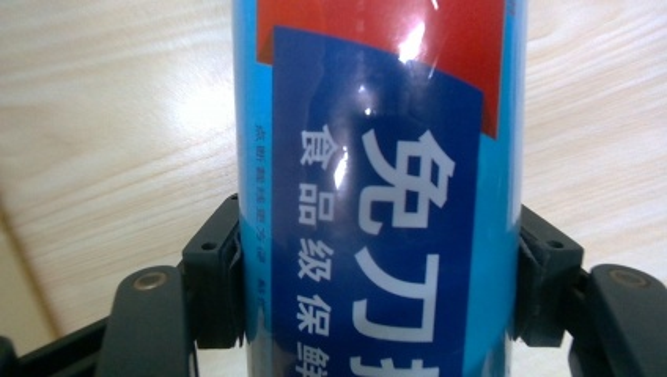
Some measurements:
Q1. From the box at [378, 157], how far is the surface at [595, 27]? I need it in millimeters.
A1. 147 millimeters

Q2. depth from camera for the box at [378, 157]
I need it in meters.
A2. 0.057 meters

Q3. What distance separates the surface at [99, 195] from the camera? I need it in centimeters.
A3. 13.1 centimeters

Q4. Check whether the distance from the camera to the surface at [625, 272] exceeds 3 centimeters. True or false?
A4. true

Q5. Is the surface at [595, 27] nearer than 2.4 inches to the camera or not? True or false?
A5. false

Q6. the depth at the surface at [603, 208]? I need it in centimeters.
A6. 15.5 centimeters

